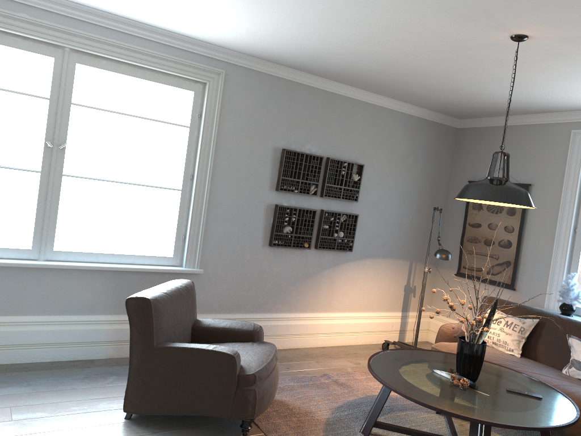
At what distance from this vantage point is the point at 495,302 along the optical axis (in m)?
3.17

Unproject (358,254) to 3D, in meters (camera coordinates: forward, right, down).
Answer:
(5.55, 0.75, 0.44)

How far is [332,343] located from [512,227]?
7.52ft

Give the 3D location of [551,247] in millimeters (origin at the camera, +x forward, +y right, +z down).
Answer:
(5056, 2626, 332)

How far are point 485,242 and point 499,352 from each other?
1.59 metres

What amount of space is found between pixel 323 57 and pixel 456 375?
2697 mm

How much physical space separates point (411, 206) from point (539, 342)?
6.82ft

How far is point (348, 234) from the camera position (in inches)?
212

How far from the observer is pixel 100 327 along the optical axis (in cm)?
412

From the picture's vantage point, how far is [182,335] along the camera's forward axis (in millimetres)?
3500

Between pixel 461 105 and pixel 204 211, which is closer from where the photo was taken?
pixel 204 211

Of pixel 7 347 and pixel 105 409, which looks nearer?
pixel 105 409

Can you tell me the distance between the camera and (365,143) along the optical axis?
5445 millimetres

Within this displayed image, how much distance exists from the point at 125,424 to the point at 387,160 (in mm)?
3804

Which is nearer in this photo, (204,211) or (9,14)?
(9,14)

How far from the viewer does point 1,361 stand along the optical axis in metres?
3.76

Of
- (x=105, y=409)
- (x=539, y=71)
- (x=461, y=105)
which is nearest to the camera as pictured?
(x=105, y=409)

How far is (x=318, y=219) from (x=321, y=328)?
3.80 feet

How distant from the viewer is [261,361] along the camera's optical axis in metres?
3.25

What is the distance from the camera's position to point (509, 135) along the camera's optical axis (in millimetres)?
5578

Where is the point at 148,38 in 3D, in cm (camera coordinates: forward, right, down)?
(411, -116, -144)

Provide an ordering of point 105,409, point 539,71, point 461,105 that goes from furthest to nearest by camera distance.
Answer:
1. point 461,105
2. point 539,71
3. point 105,409

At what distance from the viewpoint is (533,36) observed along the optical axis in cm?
318
